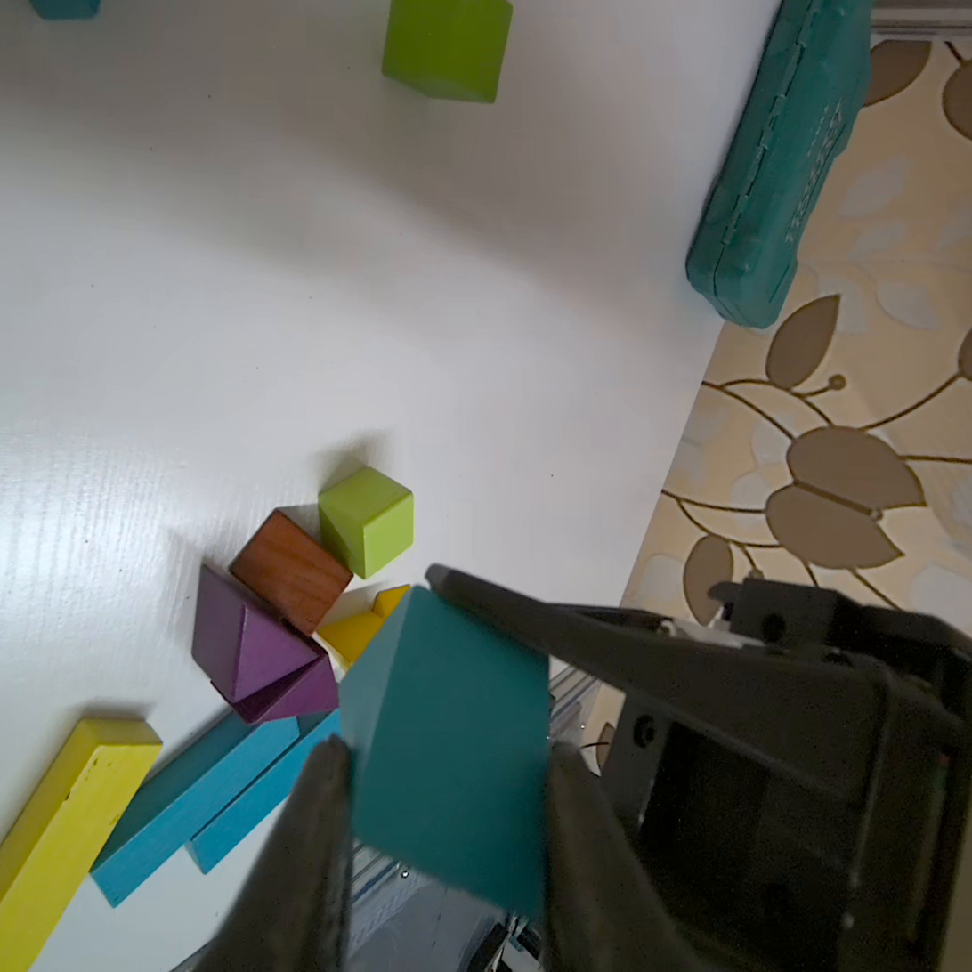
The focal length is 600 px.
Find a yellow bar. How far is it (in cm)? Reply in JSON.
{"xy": [42, 862], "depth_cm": 19.7}
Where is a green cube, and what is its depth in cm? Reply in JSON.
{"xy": [451, 17], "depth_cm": 19.1}
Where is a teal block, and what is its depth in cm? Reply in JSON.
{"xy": [214, 769], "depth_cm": 24.6}
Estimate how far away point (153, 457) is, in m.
0.19
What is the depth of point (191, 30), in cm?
15.9
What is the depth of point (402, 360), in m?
0.27
